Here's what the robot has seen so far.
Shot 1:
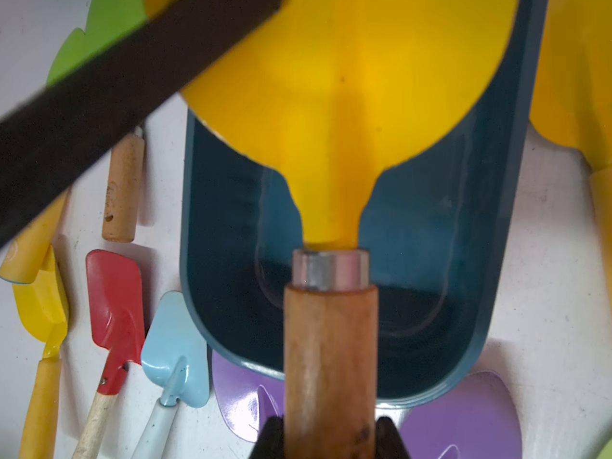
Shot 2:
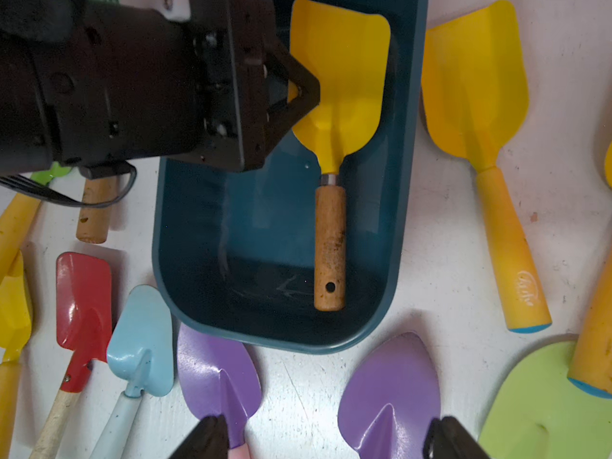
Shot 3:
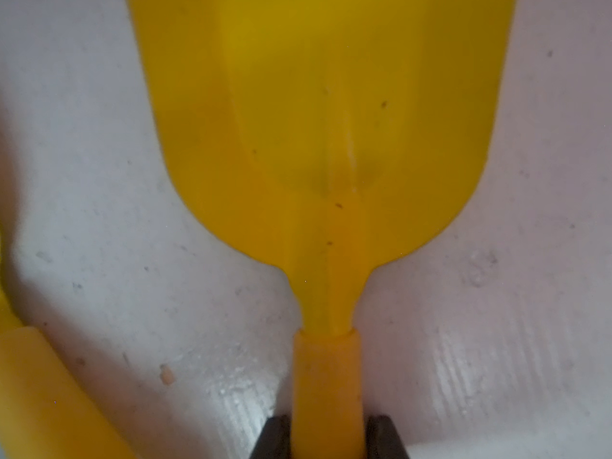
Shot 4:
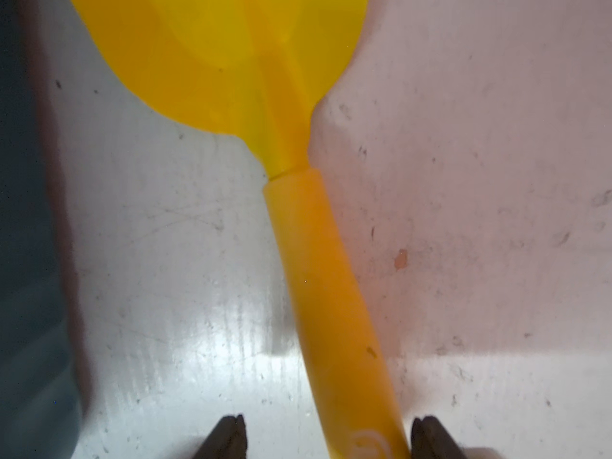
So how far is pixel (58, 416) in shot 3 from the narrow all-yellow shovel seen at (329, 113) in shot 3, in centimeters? About 9.8 centimeters.
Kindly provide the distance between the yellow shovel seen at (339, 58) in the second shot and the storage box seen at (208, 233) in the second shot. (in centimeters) Estimated: 16.5 centimeters.
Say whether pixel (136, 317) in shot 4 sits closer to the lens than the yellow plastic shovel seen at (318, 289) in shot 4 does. no
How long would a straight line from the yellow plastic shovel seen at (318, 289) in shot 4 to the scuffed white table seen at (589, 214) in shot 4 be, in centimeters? It comes to 8.7 centimeters.
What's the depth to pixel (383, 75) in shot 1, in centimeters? 7.9 centimeters, roughly.
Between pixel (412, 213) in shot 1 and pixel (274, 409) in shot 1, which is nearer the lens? pixel (412, 213) in shot 1
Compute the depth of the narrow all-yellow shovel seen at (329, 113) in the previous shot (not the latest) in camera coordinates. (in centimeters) Depth: 7.9 centimeters.
